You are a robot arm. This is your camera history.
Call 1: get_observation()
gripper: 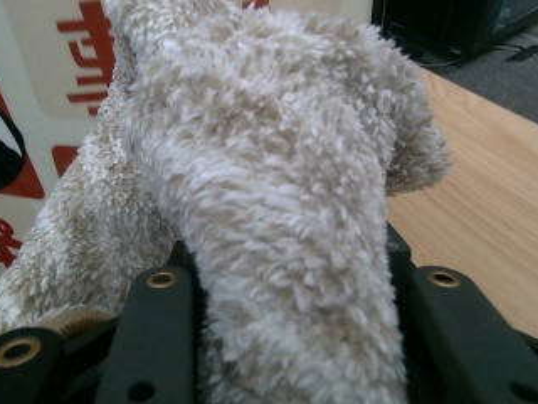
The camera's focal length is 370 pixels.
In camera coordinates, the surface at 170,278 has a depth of 7.6 centimeters.
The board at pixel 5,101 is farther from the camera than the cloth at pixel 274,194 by 10.6 centimeters.
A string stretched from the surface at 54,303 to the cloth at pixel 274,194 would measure 7.4 centimeters.
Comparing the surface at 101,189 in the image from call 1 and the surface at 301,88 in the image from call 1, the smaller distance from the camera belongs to the surface at 301,88 in the image from call 1.
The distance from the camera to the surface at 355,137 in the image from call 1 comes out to 7.9 centimeters.
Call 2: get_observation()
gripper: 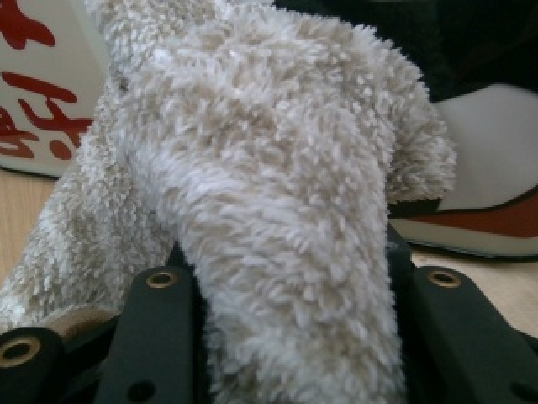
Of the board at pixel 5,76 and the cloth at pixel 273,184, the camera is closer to the cloth.
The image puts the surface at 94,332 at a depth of 7.0 centimeters.
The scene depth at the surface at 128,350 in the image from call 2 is 5.6 centimeters.
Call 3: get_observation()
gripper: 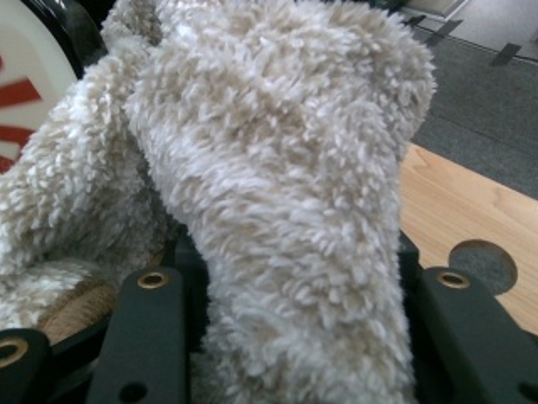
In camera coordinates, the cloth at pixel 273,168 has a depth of 7.0 centimeters.
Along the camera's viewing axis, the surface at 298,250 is 6.5 centimeters out.
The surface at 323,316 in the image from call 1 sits 6.2 centimeters from the camera.
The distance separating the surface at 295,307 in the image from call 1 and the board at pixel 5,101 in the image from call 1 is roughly 19.0 centimeters.
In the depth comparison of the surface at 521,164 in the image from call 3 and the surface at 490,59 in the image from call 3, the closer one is the surface at 521,164 in the image from call 3.
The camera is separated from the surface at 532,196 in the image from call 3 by 103.7 centimeters.
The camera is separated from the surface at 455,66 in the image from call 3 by 136.1 centimeters.
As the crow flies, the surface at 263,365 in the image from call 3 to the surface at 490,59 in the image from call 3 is 160.8 centimeters.
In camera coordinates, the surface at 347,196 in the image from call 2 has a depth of 7.3 centimeters.
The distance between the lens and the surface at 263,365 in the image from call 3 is 6.2 centimeters.
